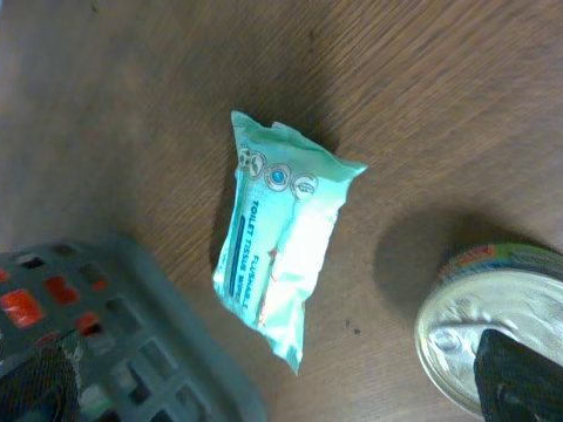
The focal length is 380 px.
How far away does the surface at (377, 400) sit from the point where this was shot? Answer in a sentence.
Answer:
It's roughly 237 millimetres from the lens.
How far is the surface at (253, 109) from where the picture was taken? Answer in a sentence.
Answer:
Its depth is about 213 millimetres.
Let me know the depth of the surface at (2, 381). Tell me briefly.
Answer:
About 68 millimetres.
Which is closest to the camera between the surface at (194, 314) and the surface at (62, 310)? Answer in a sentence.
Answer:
The nearer one is the surface at (62, 310).
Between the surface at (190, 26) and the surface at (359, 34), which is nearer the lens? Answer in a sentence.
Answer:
The surface at (359, 34) is nearer.
